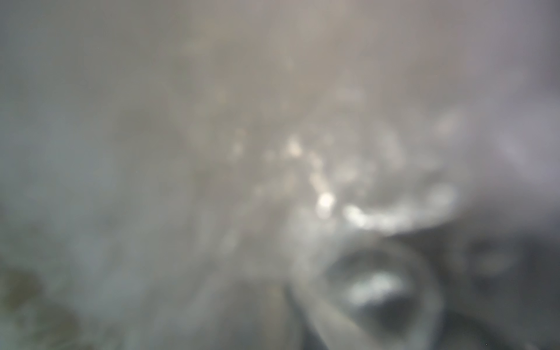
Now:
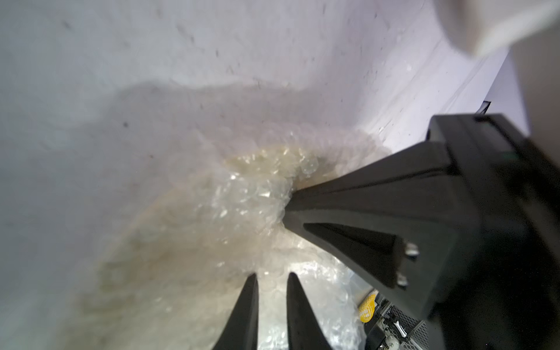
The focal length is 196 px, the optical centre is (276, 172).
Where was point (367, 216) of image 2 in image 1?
moved
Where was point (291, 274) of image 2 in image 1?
moved
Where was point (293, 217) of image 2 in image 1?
moved
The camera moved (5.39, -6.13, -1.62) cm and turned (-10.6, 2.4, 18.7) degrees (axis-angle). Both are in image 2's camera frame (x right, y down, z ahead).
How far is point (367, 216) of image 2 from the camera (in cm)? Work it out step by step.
Same point in image 1: it moved, so can't triangulate
Estimated depth ≈ 7.6 cm
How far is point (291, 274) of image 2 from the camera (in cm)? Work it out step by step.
Same point in image 1: it moved, so can't triangulate
Estimated depth ≈ 9.2 cm
